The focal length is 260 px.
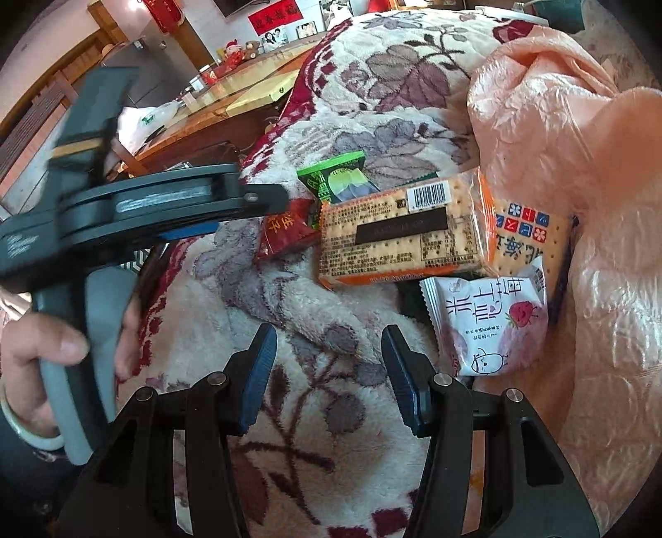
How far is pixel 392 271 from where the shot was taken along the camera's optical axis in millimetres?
142

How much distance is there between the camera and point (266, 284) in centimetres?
18.7

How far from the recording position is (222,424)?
6.1 centimetres

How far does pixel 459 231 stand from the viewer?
12.1cm

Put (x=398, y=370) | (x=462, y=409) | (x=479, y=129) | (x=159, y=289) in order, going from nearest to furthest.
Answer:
(x=462, y=409) → (x=398, y=370) → (x=479, y=129) → (x=159, y=289)

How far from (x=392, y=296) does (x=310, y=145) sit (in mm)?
220

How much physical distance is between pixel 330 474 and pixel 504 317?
0.137 metres

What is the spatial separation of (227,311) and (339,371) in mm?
107

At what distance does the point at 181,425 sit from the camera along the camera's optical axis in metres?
0.061

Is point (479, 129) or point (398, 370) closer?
point (398, 370)

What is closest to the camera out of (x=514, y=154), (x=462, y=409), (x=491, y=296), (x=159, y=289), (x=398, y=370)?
(x=462, y=409)

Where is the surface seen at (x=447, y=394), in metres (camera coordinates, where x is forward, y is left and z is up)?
(0.067, -0.038, -0.039)

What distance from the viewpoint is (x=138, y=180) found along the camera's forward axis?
2.89 inches

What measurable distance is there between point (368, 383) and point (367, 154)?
220 mm

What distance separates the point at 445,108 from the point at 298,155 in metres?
0.219

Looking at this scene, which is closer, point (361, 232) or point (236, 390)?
point (236, 390)

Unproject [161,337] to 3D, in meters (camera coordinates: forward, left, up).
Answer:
(0.221, 0.175, -0.070)

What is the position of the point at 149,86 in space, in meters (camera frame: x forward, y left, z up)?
(1.615, 1.861, 1.921)

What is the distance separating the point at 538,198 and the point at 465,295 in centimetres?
9.0

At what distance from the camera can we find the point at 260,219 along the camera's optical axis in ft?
0.803

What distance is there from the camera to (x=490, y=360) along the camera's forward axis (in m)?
0.106

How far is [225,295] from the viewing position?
20.7 cm

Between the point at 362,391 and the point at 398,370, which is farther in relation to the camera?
the point at 362,391
